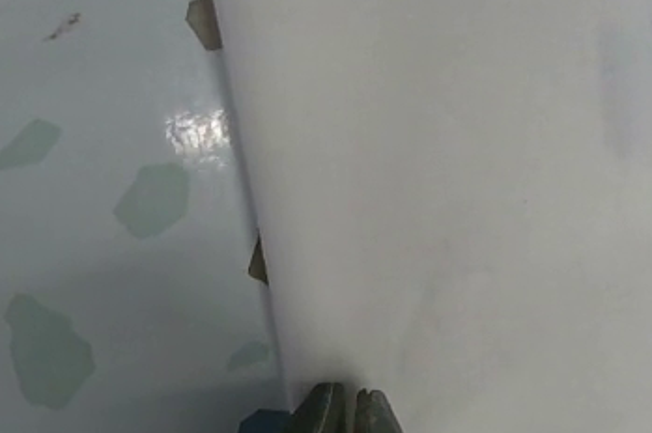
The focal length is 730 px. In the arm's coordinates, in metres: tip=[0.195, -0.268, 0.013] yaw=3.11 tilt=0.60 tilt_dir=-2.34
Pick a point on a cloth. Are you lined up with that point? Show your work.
Cloth: pixel (524, 51)
Where the gripper would land if lowered vertically: (340, 389)
Gap right in the picture ~ 0.040 m
Gap up in the picture ~ 0.066 m
Picture right, in the arm's axes = (cos(yaw), sin(yaw)) = (cos(3.11), sin(3.11)) = (-1.000, 0.032)
Picture up, in the arm's axes = (-sin(yaw), cos(yaw)) = (-0.032, -1.000)
Move = gap right * picture right + gap up * picture up = 0.040 * (-1.000, 0.032) + 0.066 * (-0.032, -1.000) = (-0.042, -0.065) m
New position = tip + move = (0.195, -0.268) + (-0.042, -0.065) = (0.153, -0.333) m
Distance to move = sqrt((-0.042)**2 + (-0.065)**2) = 0.077 m
Lined up (within 0.02 m)? 0.077 >= 0.02, so no
